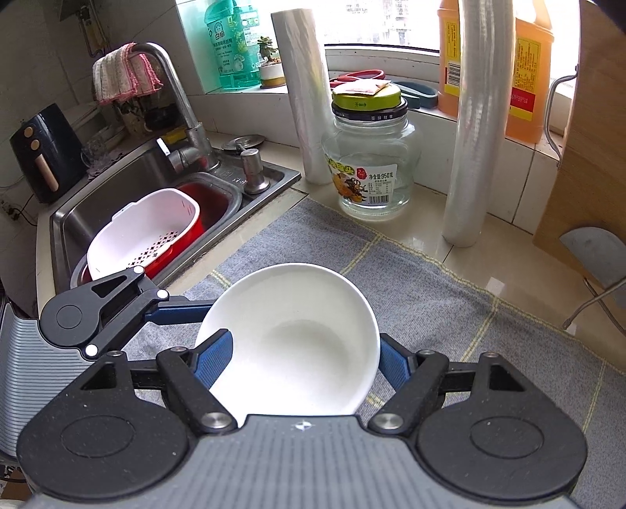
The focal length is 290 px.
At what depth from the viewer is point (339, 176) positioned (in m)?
0.30

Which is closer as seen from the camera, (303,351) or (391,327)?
(303,351)

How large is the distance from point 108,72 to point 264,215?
390mm

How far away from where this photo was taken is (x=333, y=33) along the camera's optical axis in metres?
0.40

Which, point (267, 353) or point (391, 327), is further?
point (391, 327)

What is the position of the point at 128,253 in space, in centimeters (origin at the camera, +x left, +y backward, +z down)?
(29.9, -44.1, -2.7)

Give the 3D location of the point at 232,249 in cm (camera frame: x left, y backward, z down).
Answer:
(8.3, -34.0, -2.2)

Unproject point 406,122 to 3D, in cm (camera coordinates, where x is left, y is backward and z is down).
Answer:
(-10.7, -26.2, -15.1)

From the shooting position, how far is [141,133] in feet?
2.53

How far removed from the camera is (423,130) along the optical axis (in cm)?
30.2

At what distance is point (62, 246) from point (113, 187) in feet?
0.81

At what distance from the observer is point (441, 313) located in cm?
23.3

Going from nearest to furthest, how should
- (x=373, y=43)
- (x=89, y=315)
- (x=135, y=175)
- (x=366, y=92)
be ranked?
(x=89, y=315) < (x=366, y=92) < (x=373, y=43) < (x=135, y=175)

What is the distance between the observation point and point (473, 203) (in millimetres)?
244

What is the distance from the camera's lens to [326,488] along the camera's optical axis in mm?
39

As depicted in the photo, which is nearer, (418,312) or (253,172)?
(418,312)

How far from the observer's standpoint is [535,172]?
22.7cm

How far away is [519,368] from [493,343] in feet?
0.11

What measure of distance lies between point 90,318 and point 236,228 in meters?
0.25

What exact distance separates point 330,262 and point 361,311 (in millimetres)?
162

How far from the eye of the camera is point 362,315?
0.14 meters

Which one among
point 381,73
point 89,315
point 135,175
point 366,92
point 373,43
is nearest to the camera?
point 89,315

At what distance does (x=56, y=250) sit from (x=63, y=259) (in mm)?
42
